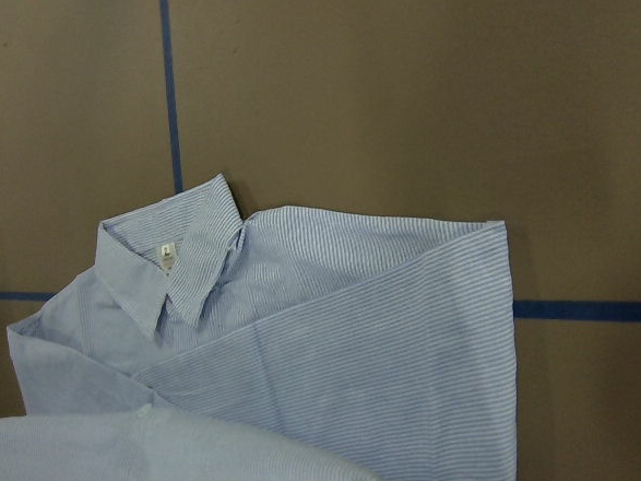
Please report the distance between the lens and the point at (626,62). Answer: I'd estimate 23.4 centimeters.
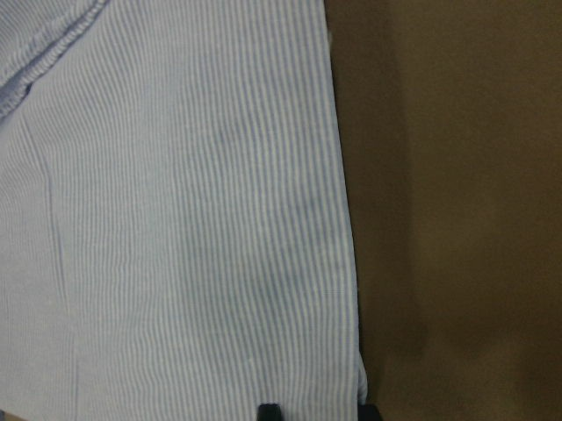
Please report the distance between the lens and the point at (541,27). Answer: I'd estimate 11.3 centimeters.
